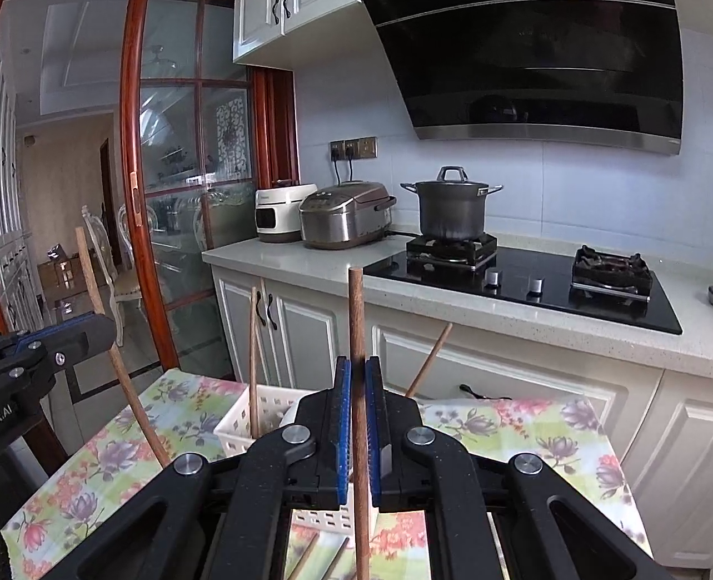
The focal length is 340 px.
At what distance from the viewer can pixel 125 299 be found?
215.3cm

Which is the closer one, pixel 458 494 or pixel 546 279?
pixel 458 494

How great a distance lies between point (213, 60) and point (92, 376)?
2.122 metres

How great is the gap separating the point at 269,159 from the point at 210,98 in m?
0.442

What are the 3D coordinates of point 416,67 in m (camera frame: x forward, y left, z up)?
(0.897, -0.188, 0.691)

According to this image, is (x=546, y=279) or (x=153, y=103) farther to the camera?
(x=153, y=103)

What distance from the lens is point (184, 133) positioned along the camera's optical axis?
50.25 inches

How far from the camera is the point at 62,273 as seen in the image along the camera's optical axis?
3.965 metres

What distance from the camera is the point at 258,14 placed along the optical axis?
103.9 cm

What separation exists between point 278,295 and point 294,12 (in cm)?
103.5

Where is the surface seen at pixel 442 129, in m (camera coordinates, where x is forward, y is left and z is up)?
(1.041, -0.288, 0.537)

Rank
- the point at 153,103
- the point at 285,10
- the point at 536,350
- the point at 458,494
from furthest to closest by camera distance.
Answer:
the point at 153,103 → the point at 285,10 → the point at 536,350 → the point at 458,494

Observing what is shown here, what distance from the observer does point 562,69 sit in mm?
658

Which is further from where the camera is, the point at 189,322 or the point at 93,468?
the point at 189,322

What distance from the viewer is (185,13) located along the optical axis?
1.072 meters

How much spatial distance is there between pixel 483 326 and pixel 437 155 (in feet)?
2.613

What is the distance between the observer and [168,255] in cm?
135.3

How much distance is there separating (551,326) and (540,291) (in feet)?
0.418

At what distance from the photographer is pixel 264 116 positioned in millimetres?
1527

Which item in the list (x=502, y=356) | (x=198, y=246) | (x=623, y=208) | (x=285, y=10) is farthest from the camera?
(x=198, y=246)

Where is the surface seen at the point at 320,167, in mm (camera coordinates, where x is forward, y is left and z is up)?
(1569, 173, 585)

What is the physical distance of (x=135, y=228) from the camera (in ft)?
3.801

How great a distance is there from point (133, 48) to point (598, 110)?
5.510 feet
